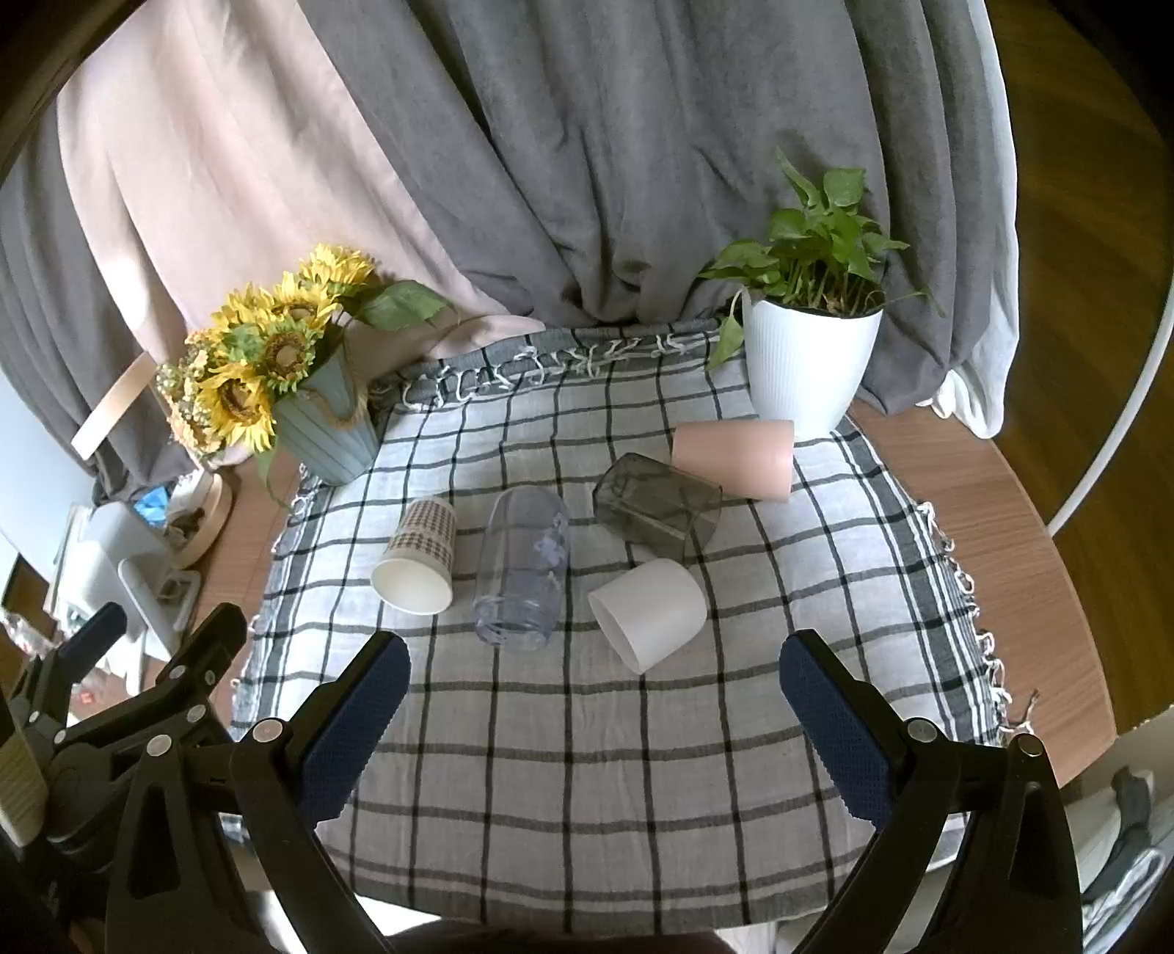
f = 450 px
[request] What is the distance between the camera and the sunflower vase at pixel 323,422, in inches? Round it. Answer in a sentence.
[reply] The camera is separated from the sunflower vase at pixel 323,422 by 17 in.
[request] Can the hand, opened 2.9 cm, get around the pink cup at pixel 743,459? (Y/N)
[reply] N
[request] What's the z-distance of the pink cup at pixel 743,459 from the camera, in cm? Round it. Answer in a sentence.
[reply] The pink cup at pixel 743,459 has a depth from the camera of 36 cm.
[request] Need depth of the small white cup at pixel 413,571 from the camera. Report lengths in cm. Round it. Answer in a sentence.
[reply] Seen from the camera, the small white cup at pixel 413,571 lies at a depth of 34 cm.
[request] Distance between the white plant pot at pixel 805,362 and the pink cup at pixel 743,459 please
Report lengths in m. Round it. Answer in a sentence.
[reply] From the white plant pot at pixel 805,362 to the pink cup at pixel 743,459 it is 0.11 m.
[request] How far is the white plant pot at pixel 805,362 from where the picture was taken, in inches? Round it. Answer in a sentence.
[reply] The white plant pot at pixel 805,362 has a depth from the camera of 14 in.
